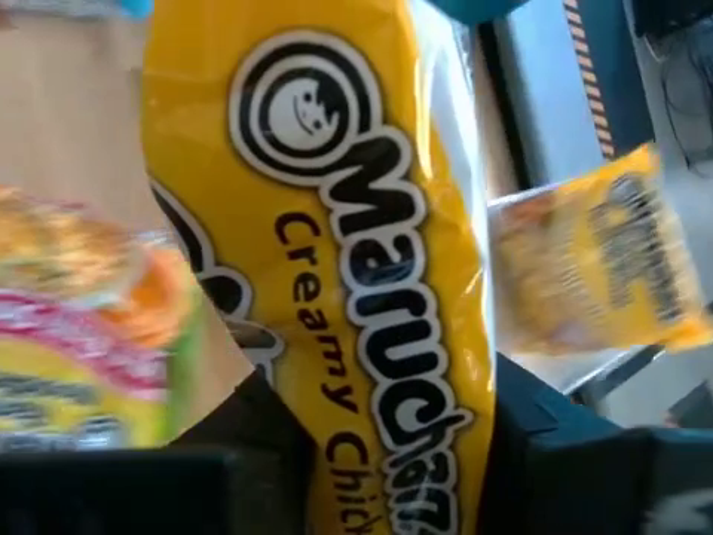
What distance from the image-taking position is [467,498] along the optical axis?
0.230 ft

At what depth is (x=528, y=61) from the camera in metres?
0.394

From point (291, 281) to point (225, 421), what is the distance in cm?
2.2

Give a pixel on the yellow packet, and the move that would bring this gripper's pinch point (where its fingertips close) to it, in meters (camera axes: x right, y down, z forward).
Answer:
(357,445), offset (-0.004, 0.006, -0.043)

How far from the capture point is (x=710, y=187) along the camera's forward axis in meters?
2.703

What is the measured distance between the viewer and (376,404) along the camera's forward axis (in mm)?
65

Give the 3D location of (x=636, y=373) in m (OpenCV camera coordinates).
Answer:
(1.233, 0.469, 2.178)

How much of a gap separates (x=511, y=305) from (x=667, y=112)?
272.4 cm

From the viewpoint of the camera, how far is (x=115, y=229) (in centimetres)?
22.4

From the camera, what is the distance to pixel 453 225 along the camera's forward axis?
0.196 ft

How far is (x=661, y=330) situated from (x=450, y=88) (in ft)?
1.045

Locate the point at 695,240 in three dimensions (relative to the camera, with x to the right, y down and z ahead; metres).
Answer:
(1.753, -0.142, 2.566)

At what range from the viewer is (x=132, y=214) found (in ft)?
0.763

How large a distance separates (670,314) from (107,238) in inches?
12.90

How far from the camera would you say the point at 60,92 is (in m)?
0.219

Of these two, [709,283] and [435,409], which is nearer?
[435,409]

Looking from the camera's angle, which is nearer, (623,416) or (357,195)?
(357,195)

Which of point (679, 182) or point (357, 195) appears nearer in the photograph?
point (357, 195)
